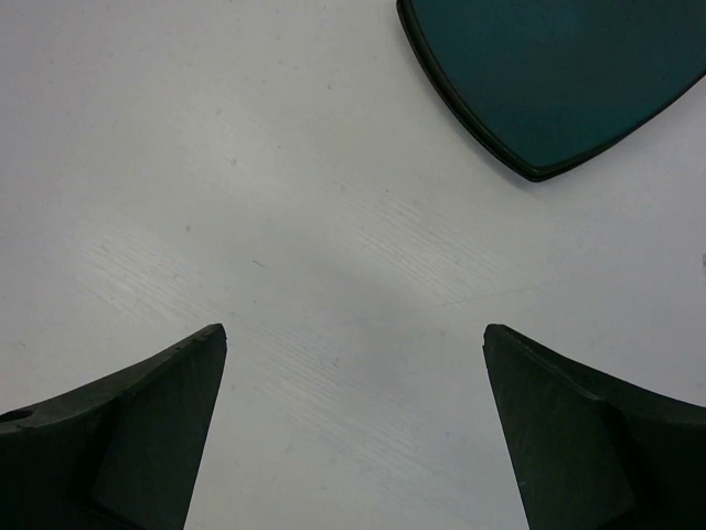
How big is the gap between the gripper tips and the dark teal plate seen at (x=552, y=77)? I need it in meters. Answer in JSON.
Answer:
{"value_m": 0.263}
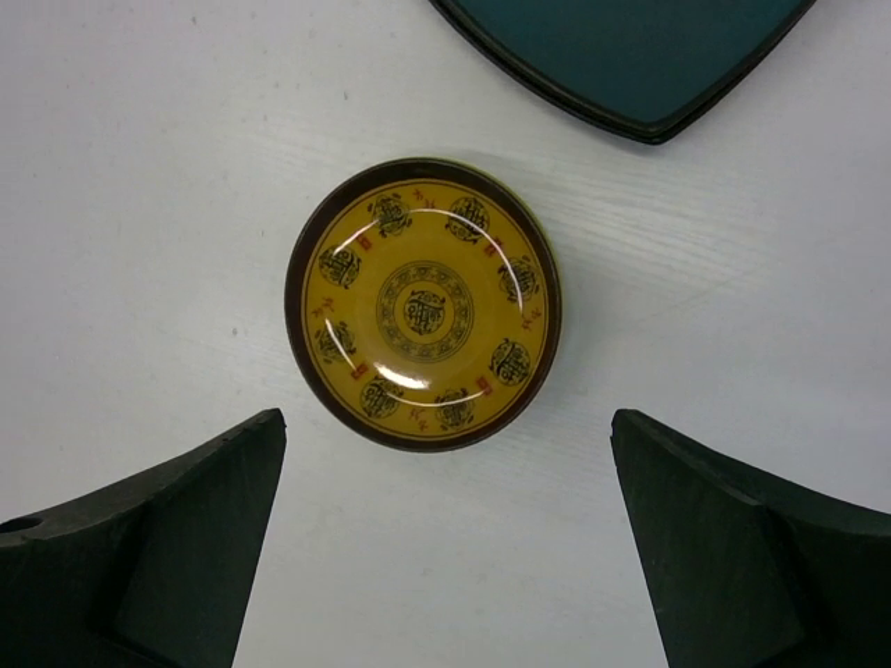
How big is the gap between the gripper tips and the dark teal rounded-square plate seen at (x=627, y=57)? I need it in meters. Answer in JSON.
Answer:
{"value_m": 0.196}
